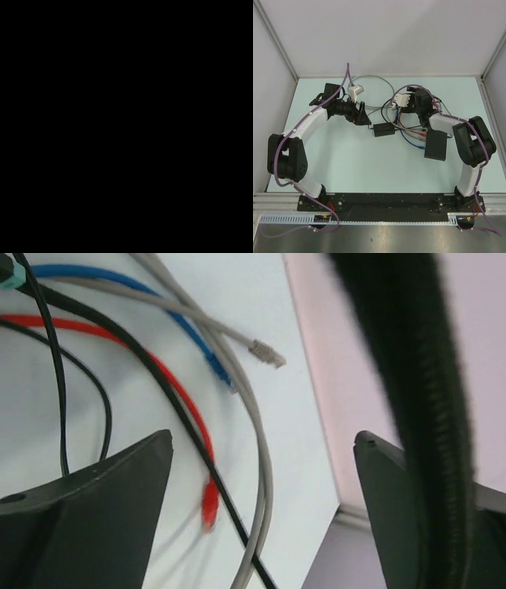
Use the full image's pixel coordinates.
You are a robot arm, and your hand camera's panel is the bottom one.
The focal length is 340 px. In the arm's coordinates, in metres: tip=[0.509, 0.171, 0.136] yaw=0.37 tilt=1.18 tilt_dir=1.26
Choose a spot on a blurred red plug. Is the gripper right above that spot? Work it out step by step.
Blurred red plug: pixel (210, 512)
Where the gripper would land: (111, 415)
Gap right in the image ~ 0.088 m
Gap up in the image ~ -0.095 m
Image right, in the arm's axes = (cos(yaw), sin(yaw)) = (cos(0.37), sin(0.37)) = (0.932, 0.362)
Image up, in the arm's axes = (-sin(yaw), cos(yaw)) = (-0.362, 0.932)
Move = gap right * image right + gap up * image up = 0.088 * (0.932, 0.362) + (-0.095) * (-0.362, 0.932) = (0.116, -0.057) m
Goal = tip + move = (0.509, 0.171) + (0.116, -0.057) = (0.625, 0.114) m
Length of the move = sqrt(0.116**2 + (-0.057)**2) = 0.129 m
Lined up (within 0.02 m)? 0.129 >= 0.02, so no
